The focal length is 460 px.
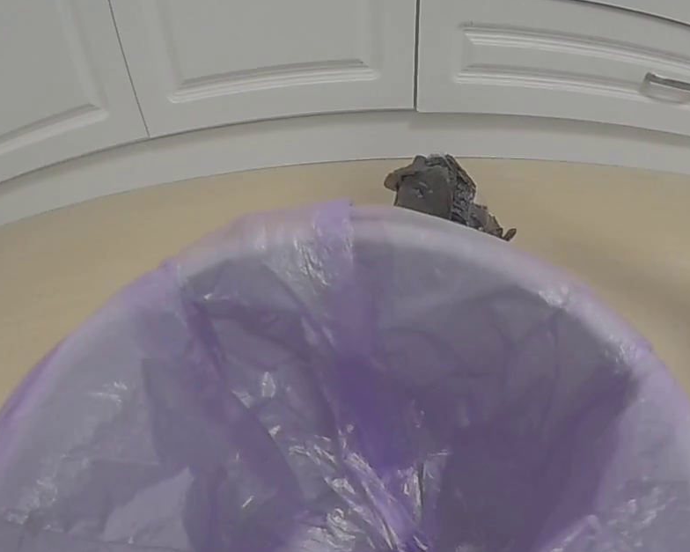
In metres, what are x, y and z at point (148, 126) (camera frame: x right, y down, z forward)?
(-0.300, -0.237, 0.715)

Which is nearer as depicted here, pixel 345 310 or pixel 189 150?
pixel 345 310

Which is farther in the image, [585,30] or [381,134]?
[381,134]

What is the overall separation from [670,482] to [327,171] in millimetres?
707

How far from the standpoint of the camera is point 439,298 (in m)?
0.17

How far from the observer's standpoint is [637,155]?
27.82 inches

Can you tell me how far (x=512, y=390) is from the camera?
0.528 ft

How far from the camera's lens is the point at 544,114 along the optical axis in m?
0.68

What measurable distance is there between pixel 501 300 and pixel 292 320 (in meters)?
0.08

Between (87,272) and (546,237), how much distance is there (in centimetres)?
62.4

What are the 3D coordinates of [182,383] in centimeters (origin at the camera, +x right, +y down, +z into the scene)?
(-6.3, 3.7, 17.2)

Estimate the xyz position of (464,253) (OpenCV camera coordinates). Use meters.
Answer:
(0.042, -0.009, 0.164)

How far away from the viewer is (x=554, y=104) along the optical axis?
662 mm

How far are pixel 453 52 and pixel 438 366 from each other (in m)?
0.59

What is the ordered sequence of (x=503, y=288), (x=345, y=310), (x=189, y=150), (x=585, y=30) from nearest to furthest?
(x=503, y=288)
(x=345, y=310)
(x=585, y=30)
(x=189, y=150)

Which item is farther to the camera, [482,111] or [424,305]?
[482,111]

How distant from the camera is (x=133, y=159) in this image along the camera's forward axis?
764 mm

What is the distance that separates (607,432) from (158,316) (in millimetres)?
162

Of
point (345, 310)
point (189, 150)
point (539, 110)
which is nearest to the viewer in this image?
point (345, 310)

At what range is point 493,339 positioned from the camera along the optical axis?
16.1 centimetres

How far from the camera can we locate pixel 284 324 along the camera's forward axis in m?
0.18

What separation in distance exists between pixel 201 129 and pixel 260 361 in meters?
0.64

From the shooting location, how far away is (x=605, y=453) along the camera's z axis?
4.43 inches
